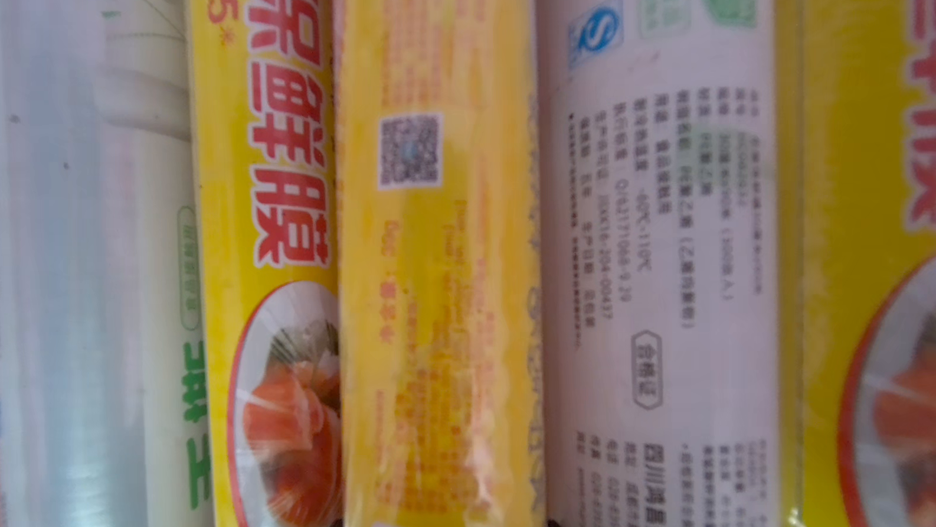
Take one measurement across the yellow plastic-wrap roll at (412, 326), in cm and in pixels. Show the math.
Physical span ≈ 3.6 cm
Edge pixels: (343, 328), (538, 325)
Span in the image = sqrt((538 - 343)^2 + (328 - 325)^2) = 195 px
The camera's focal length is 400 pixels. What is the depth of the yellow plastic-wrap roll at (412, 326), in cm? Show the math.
Depth = focal length * physical span / span in the image = 400 * 3.6 / 195 = 7.4 cm
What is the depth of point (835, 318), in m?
0.077
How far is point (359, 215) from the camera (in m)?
0.073
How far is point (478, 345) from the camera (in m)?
0.068
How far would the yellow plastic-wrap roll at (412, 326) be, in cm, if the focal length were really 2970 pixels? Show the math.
Depth = focal length * physical span / span in the image = 2970 * 3.6 / 195 = 54.8 cm
